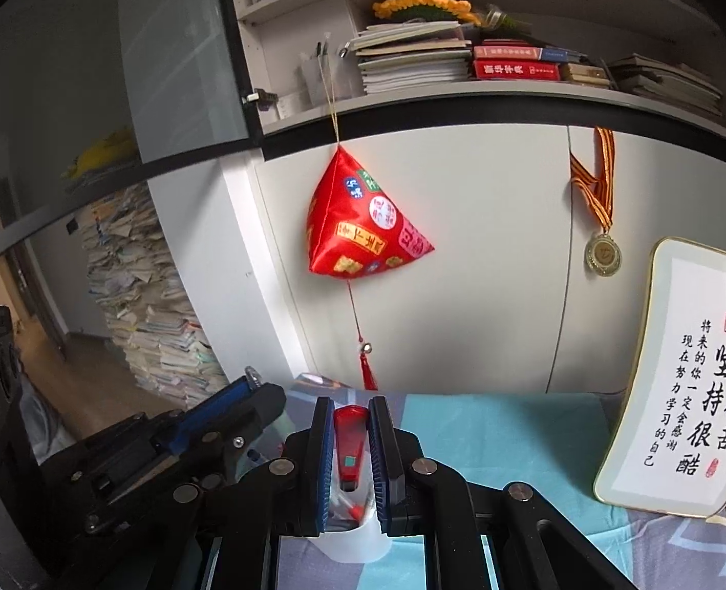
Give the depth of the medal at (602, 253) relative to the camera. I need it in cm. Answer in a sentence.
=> The picture puts the medal at (602, 253) at a depth of 38.5 cm.
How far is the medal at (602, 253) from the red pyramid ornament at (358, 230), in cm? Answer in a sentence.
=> As the crow flies, the medal at (602, 253) to the red pyramid ornament at (358, 230) is 37.7 cm.
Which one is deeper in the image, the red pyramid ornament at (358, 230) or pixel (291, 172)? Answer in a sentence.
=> Of the two, pixel (291, 172) and the red pyramid ornament at (358, 230), the farther is pixel (291, 172).
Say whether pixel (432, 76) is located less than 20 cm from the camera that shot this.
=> No
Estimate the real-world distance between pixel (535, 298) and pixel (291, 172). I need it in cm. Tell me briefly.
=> From pixel (535, 298) to pixel (291, 172) it is 46.3 cm.
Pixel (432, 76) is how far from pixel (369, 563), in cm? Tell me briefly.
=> Pixel (369, 563) and pixel (432, 76) sit about 62.8 cm from each other.
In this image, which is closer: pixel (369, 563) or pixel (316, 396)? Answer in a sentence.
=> Of pixel (369, 563) and pixel (316, 396), the one in front from the camera's view is pixel (369, 563).
